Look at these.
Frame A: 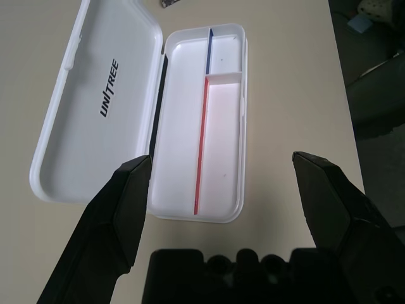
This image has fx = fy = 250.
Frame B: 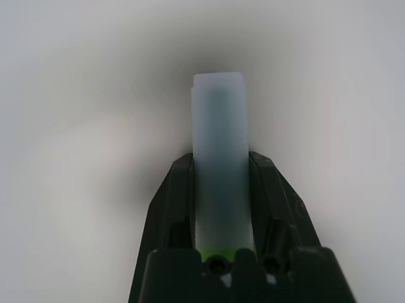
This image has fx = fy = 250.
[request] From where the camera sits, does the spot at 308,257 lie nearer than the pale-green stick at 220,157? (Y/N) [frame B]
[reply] Y
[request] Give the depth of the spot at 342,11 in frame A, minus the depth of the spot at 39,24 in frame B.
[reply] 984 millimetres
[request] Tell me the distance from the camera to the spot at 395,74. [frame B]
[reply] approx. 113 millimetres
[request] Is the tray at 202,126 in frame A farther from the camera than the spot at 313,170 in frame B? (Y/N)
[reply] Y
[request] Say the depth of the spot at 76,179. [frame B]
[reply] approx. 123 millimetres
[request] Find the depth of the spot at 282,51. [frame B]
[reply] approx. 117 millimetres
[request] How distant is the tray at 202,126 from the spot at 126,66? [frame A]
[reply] approx. 89 millimetres
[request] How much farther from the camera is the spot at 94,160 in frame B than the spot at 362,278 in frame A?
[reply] 50 millimetres
